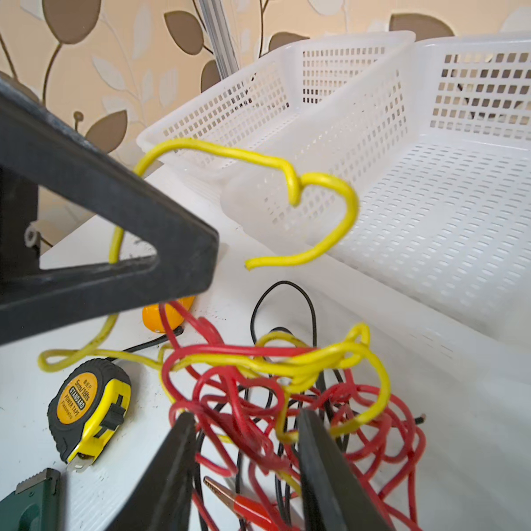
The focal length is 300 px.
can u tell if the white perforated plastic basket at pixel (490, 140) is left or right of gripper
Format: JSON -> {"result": "right"}
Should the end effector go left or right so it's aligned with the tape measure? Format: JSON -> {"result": "left"}
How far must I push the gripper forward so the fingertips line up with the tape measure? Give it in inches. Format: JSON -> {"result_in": 4.4}
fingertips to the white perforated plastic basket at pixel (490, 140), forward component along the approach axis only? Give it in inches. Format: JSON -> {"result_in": 12.2}
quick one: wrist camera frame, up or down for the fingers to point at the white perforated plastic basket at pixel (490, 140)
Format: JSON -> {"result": "up"}
